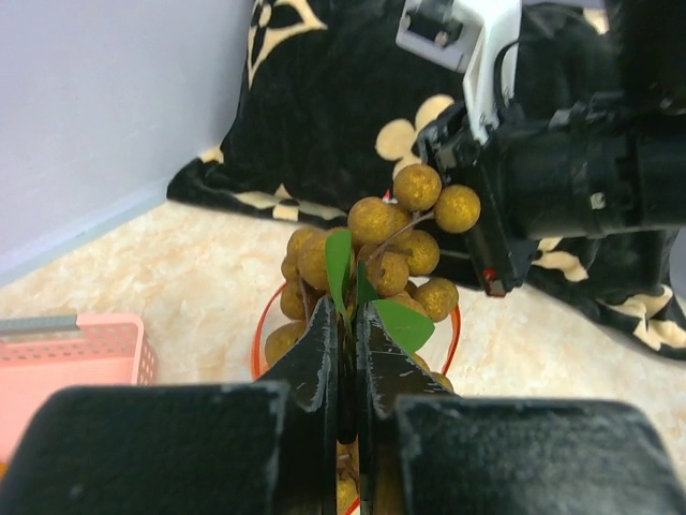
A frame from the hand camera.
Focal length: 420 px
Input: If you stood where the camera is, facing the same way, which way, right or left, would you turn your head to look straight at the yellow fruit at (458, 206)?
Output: right
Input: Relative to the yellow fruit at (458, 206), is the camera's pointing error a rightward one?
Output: no
